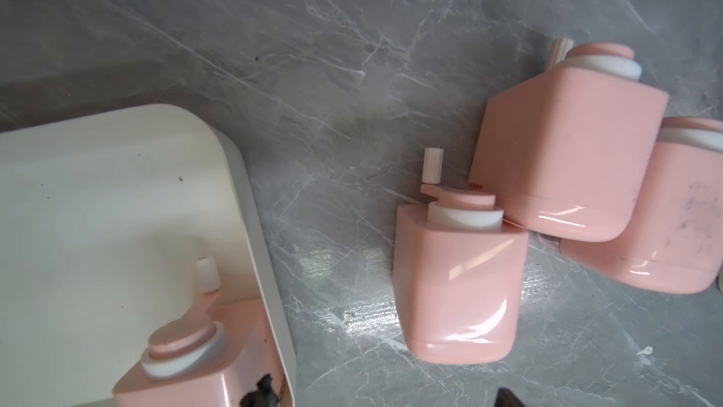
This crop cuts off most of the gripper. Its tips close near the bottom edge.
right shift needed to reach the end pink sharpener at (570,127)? yes
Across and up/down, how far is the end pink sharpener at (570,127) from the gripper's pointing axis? The sideways and vertical offset from the gripper's axis to the end pink sharpener at (570,127) is 7 centimetres to the right and 7 centimetres up.
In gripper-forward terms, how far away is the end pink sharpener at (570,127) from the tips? Projected onto the approach axis, the distance from the fingertips to the end pink sharpener at (570,127) comes to 6 centimetres.
